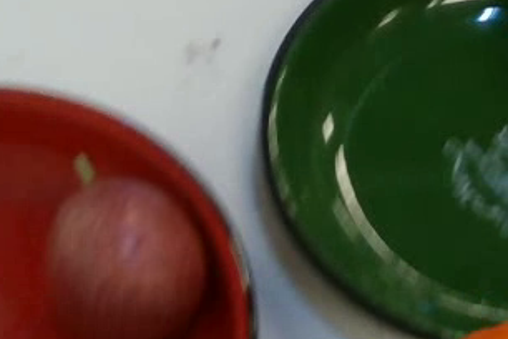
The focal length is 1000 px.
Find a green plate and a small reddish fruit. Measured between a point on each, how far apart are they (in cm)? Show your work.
Green plate: pixel (459, 206), depth: about 44.1 cm
Small reddish fruit: pixel (127, 256), depth: about 37.3 cm
Difference across the image: about 13.1 cm
Depth difference = 44.1 - 37.3 = 6.8 cm
Distance = sqrt(difference across the image^2 + depth difference^2) = sqrt(13.1^2 + 6.8^2) = 14.8 cm
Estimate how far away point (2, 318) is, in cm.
41.7
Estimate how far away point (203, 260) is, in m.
0.40
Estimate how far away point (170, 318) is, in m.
0.39
